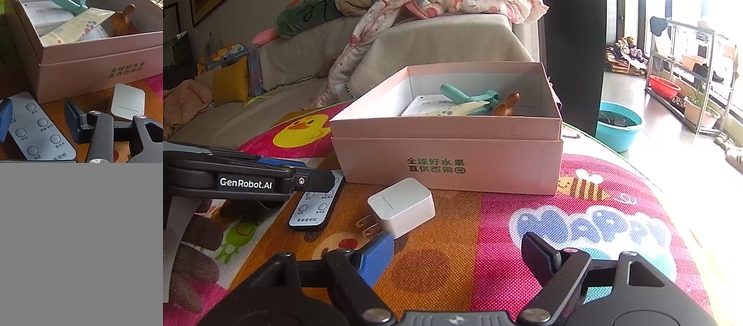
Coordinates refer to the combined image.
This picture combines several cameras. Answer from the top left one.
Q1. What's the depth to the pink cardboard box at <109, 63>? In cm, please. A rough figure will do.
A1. 20

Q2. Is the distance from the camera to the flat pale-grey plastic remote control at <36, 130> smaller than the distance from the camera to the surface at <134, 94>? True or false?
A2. true

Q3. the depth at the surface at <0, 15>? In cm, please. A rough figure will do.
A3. 31

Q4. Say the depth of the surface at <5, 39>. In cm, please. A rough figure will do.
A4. 27

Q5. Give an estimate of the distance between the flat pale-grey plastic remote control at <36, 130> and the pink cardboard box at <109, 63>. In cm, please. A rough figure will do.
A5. 9

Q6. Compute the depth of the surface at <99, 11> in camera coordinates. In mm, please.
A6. 283

